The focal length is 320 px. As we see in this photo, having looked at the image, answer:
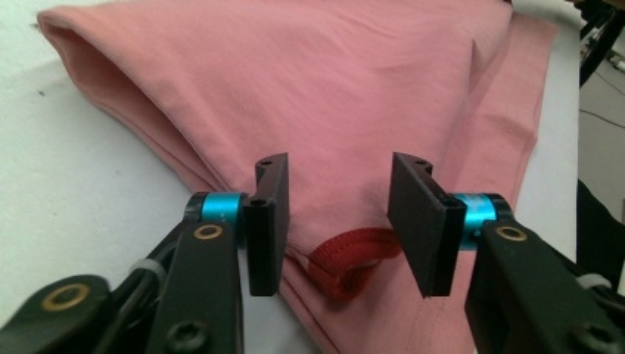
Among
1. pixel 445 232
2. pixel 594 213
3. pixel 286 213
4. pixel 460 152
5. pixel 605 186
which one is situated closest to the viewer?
pixel 445 232

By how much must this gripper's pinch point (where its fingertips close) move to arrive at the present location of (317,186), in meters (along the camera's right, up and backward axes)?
(-0.008, 0.004, -0.005)

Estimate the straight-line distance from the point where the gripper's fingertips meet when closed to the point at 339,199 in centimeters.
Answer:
0.1

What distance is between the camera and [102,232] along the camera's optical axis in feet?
0.334

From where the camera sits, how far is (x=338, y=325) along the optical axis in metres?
0.103

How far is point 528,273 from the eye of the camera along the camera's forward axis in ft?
0.187

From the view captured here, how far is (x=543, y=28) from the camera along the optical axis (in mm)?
305

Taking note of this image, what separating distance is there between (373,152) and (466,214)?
0.065 metres

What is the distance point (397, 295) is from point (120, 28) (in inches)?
5.49

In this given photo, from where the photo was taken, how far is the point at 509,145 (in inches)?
7.34

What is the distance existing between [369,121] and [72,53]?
122 mm

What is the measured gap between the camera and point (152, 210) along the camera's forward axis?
0.361ft

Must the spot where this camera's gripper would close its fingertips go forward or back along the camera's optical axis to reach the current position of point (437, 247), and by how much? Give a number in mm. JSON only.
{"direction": "back", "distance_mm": 38}

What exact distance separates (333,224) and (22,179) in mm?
103

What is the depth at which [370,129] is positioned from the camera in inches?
5.96

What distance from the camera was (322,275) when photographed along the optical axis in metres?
0.094

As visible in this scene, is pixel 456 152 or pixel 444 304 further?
pixel 456 152

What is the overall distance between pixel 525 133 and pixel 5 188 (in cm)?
24.6

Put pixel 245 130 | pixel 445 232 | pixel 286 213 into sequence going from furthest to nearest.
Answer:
pixel 245 130 > pixel 286 213 > pixel 445 232

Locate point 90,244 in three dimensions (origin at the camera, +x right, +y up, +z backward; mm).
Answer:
(-69, -21, -99)

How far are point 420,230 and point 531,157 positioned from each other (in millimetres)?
150

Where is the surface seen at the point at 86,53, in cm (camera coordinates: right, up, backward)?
(-8.3, 4.5, -11.6)

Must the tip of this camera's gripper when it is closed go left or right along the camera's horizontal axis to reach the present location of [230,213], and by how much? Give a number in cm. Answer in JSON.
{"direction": "left", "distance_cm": 2.9}

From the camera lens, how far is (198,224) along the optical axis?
0.235 feet

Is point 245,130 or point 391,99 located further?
point 391,99

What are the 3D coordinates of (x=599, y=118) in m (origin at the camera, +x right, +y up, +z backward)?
(1.344, 0.274, -1.489)

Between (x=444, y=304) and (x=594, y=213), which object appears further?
(x=594, y=213)
